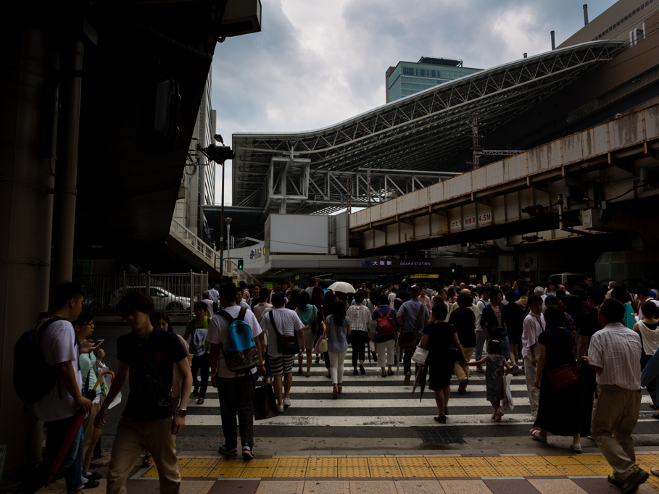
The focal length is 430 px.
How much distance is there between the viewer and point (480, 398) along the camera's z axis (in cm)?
746

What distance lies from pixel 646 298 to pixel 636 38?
52.8 meters

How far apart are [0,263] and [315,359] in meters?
8.87

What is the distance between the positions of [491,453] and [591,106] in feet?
187

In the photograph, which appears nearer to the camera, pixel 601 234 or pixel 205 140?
pixel 601 234

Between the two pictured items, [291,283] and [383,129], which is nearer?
[291,283]

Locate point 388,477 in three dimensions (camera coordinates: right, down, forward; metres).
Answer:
(0.58, 2.23, 4.12)

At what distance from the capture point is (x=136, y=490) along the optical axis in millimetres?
3898

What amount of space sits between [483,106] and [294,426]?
54.8 metres

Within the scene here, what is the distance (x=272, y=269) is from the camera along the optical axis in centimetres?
4267

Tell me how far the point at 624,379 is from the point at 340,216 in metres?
35.8

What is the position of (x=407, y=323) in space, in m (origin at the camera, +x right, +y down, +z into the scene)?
(1.54, 1.51, 8.42)

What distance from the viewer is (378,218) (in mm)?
32576

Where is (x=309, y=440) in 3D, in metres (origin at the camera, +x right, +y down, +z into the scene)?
(-0.26, 2.52, 5.59)

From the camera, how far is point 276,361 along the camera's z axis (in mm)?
6584

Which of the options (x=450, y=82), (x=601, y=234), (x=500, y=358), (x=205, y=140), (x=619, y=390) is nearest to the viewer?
(x=619, y=390)

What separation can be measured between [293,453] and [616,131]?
1667 cm

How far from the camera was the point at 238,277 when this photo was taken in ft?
112

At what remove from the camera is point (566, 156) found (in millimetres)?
17431

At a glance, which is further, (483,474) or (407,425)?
(407,425)

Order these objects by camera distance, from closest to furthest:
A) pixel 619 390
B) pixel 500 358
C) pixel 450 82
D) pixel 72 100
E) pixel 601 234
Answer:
pixel 619 390, pixel 72 100, pixel 500 358, pixel 601 234, pixel 450 82

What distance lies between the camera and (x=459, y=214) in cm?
2504

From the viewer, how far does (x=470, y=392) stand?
7.81 meters
